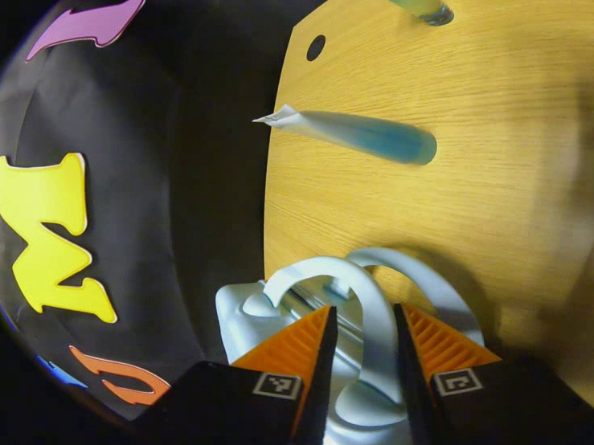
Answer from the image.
Which is nearer in depth, the surface at <381, 365> or the surface at <165, 211>? The surface at <381, 365>.
Tell me how far it is between the surface at <241, 202> and the surface at <156, 151>. Spell it out. One hundred seventy-five millimetres.
Estimate how far from the lens the surface at <216, 192> is. Spell it out. Four hundred one millimetres.
Is the distance from the camera to the surface at <241, 202> smaller than the distance from the camera to the surface at <156, 151>? True or false? False.
